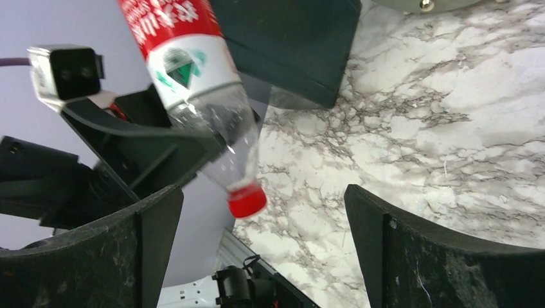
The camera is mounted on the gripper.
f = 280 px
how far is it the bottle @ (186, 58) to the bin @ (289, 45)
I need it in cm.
36.2

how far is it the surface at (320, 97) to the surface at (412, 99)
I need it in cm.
18.2

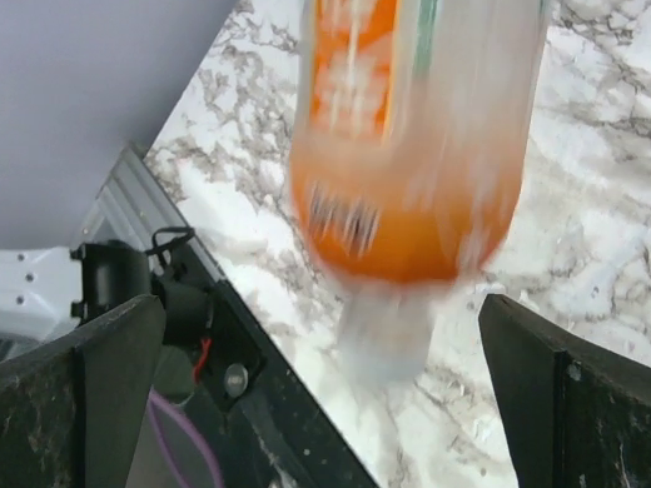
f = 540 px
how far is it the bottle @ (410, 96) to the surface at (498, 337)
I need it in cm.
6.2

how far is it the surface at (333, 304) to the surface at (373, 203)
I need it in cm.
33.3

